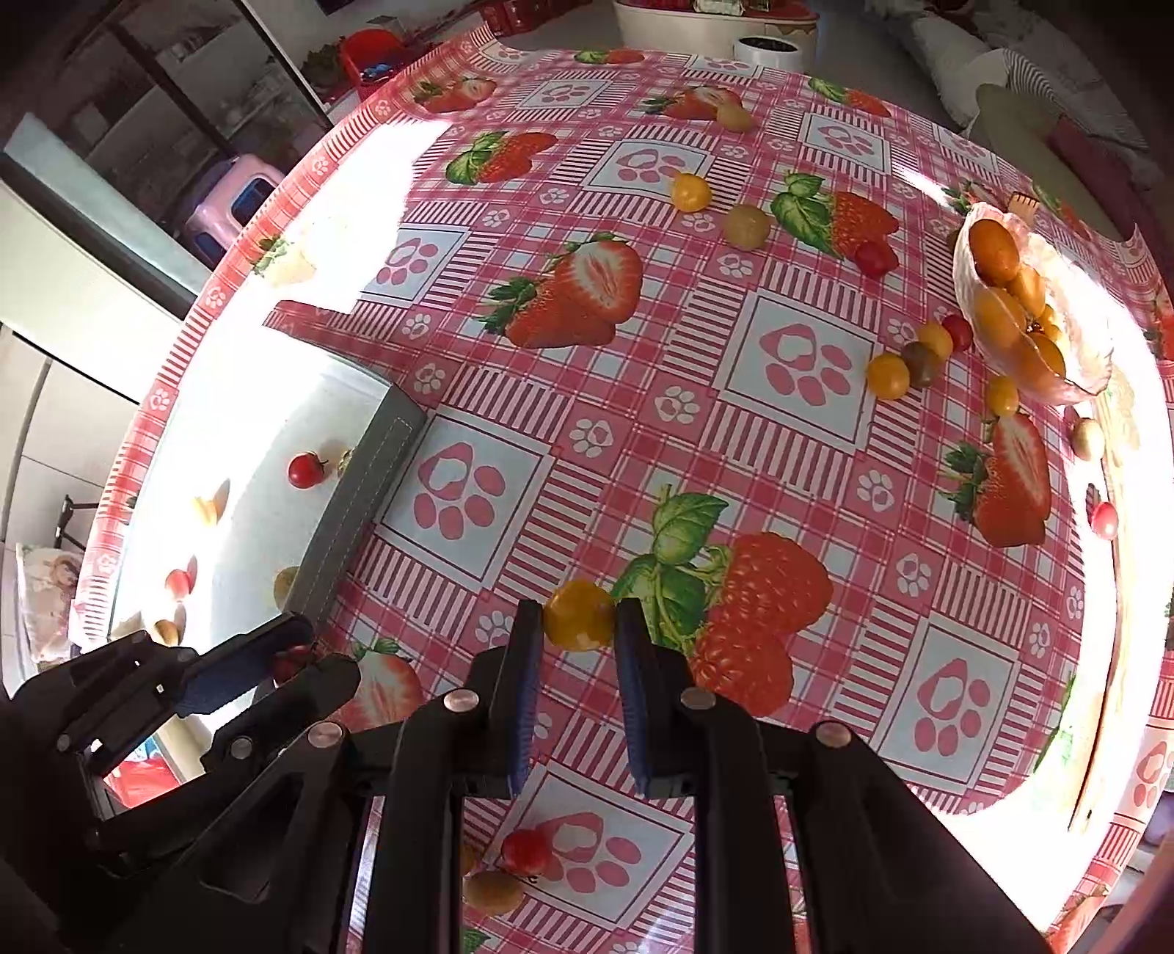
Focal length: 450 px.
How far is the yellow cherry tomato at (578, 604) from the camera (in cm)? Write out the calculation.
True size ~ 2.0 cm
Edge pixels: (578, 579), (578, 652)
Size in pixels = 652 - 579 = 73 px
Depth = focal length * true size / size in pixels = 450 * 2.0 / 73 = 12.3 cm
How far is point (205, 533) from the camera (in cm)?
23.0
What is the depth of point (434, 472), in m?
0.206
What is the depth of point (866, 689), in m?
0.144
